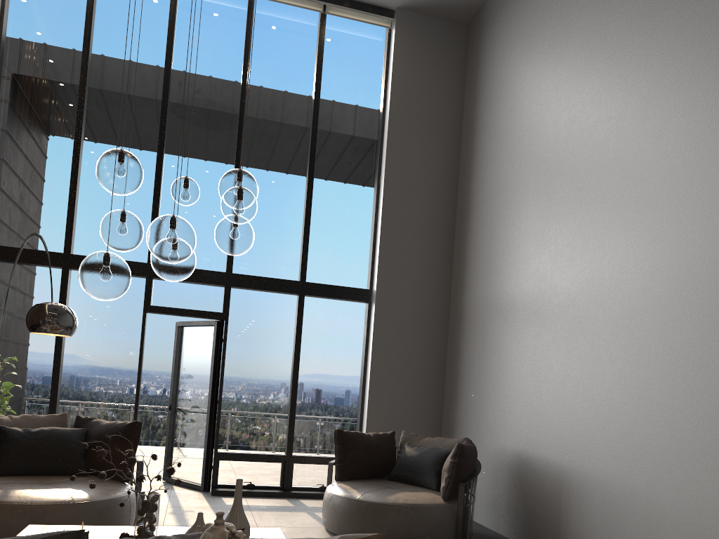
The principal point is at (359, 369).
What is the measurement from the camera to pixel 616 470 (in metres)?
4.37

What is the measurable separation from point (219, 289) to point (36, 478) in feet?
10.1

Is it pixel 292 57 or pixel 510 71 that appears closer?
pixel 510 71

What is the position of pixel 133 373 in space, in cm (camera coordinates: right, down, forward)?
(-252, 5, 685)

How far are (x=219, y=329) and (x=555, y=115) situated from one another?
4.15 meters

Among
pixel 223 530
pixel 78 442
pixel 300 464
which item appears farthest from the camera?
pixel 300 464

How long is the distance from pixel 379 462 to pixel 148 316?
19508mm

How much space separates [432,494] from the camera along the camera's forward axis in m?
5.40

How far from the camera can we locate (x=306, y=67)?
743 cm

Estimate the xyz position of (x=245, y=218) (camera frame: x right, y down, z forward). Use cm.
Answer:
(-58, -76, 311)

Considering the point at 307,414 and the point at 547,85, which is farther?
the point at 307,414

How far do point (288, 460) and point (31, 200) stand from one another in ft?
13.1

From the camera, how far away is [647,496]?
406 cm

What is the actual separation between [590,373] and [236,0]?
5.98 meters

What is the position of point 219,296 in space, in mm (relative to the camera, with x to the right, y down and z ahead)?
(-1620, -845, 7109)

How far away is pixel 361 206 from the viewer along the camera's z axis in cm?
757

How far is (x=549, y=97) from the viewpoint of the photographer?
5679 millimetres

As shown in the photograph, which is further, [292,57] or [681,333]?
[292,57]

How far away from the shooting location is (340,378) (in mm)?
7460

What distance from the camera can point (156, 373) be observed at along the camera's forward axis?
926 inches

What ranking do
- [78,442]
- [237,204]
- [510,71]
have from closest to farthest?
[237,204] < [78,442] < [510,71]

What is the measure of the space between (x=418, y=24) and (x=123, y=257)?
4523mm

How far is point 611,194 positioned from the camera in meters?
4.68
